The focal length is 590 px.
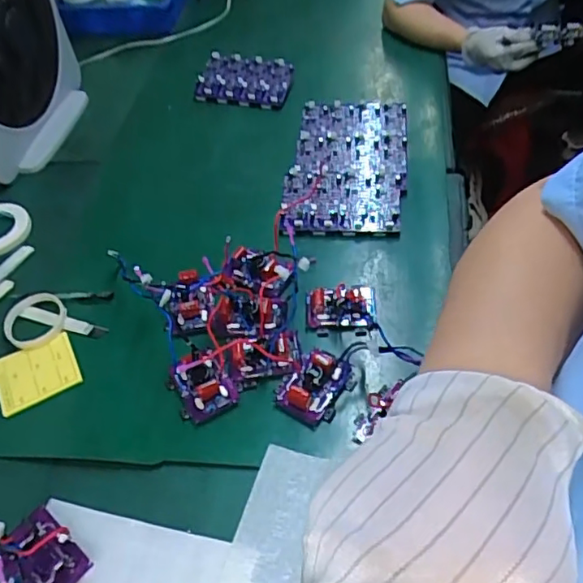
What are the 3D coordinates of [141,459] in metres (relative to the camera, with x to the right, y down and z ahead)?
(-0.183, 0.204, 0.720)

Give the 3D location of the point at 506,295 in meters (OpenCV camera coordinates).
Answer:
(0.116, 0.002, 0.318)

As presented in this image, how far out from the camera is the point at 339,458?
702mm

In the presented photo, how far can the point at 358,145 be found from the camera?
3.361ft

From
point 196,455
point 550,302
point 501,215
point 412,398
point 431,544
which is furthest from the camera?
point 196,455

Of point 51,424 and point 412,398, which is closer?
point 412,398

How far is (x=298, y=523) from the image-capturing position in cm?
65.0

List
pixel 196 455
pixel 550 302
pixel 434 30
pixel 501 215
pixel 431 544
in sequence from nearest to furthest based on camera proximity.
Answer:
pixel 431 544 < pixel 550 302 < pixel 501 215 < pixel 196 455 < pixel 434 30

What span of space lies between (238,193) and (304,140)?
157 mm

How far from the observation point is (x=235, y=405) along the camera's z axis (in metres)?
0.76

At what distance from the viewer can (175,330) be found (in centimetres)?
83.3

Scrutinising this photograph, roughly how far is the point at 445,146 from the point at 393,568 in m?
1.02

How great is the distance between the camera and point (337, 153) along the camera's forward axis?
1.04 meters

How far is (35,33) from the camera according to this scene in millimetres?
1107

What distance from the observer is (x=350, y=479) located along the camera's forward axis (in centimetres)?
21.1

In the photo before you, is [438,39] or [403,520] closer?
[403,520]

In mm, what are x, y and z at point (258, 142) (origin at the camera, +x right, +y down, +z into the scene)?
(-66, -298, 1182)

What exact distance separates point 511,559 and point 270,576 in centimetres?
50.6

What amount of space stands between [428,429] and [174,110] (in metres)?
1.12

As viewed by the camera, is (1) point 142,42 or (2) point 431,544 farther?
(1) point 142,42

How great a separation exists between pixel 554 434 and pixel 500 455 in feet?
0.08

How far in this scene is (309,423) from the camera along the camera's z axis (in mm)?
737

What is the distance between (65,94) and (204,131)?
0.35 m
